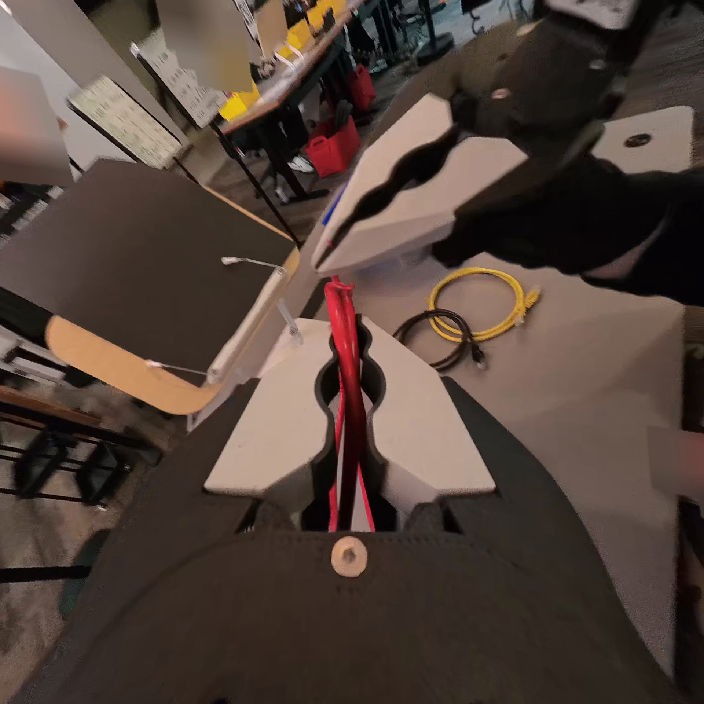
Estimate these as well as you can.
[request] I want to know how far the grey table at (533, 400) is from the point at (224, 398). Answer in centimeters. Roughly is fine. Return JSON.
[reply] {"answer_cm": 60}
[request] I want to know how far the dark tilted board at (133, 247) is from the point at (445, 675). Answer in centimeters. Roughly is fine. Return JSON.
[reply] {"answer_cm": 59}
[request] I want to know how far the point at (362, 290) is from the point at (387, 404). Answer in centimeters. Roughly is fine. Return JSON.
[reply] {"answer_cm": 57}
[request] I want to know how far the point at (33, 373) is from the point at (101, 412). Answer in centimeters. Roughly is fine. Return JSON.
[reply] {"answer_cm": 127}
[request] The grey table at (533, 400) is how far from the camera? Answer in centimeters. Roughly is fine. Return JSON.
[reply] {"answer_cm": 38}
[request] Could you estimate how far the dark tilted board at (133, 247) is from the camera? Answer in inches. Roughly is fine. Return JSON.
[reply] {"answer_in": 18}
